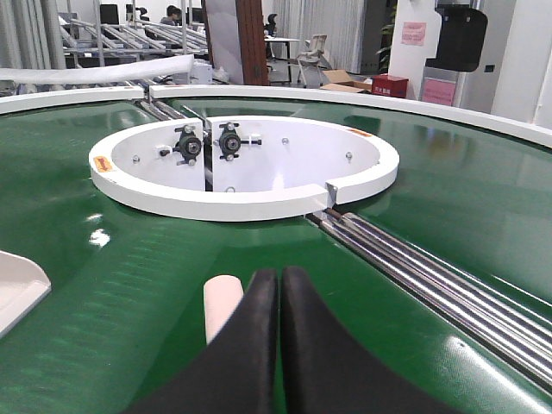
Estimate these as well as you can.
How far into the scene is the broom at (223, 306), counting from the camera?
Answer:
The z-distance from the camera to the broom at (223, 306) is 0.392 m.
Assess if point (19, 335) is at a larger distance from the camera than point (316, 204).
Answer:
nope
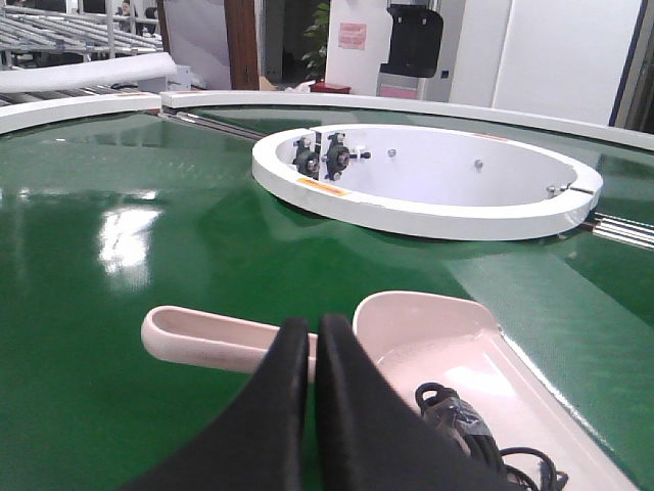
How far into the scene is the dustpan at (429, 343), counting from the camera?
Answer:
The z-distance from the camera to the dustpan at (429, 343) is 0.422 m.
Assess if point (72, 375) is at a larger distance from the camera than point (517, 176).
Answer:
nope
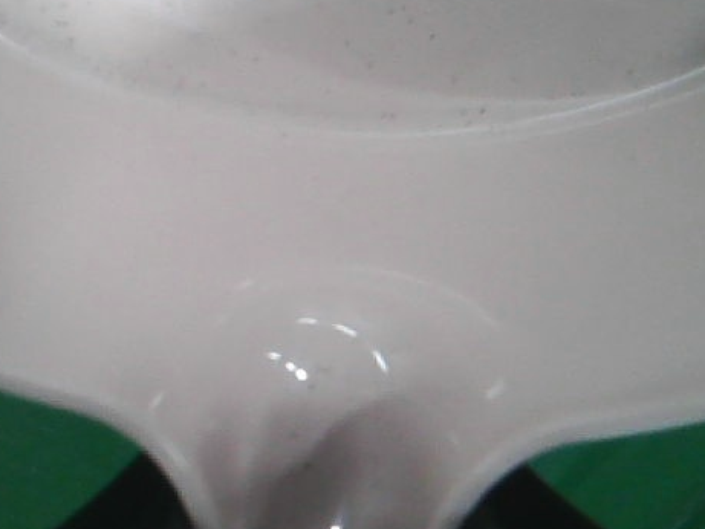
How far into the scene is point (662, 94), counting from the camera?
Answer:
The z-distance from the camera to point (662, 94) is 0.123 m.
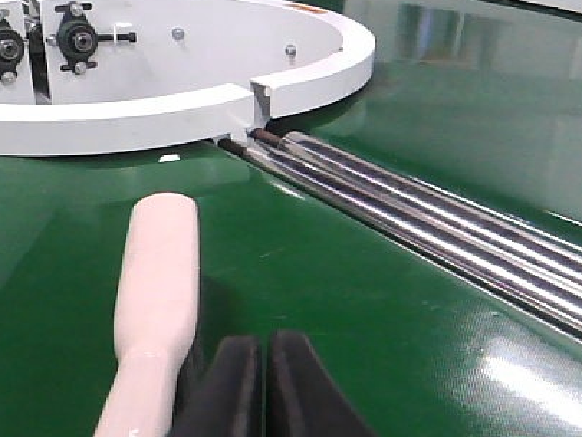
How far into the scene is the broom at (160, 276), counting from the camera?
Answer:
The z-distance from the camera to the broom at (160, 276) is 0.334 m.
